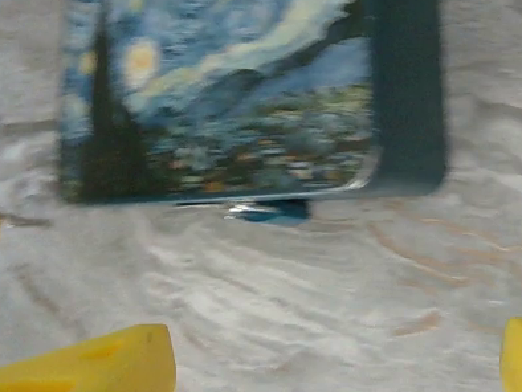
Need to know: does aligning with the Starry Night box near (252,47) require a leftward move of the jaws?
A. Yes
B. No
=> A
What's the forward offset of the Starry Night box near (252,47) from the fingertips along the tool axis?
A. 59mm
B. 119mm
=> B
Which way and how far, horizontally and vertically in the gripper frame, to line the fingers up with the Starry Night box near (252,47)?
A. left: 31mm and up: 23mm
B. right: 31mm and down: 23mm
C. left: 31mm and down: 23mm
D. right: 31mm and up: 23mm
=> A
